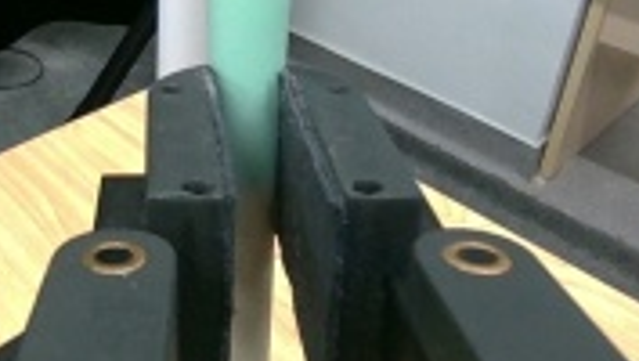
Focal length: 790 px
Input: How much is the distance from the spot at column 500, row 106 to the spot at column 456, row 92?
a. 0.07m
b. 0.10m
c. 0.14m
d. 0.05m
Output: b
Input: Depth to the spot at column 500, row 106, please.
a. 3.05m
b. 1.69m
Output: b
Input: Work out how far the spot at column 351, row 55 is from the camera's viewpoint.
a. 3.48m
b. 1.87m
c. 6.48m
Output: b
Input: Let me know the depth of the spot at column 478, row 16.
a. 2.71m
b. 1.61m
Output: b
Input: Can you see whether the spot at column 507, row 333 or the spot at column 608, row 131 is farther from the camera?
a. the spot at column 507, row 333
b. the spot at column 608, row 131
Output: b
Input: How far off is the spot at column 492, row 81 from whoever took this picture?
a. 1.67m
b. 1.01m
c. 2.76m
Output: a
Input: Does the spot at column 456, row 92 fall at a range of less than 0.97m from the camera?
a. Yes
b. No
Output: b
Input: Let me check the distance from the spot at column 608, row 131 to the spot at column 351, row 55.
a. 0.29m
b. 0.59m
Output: b
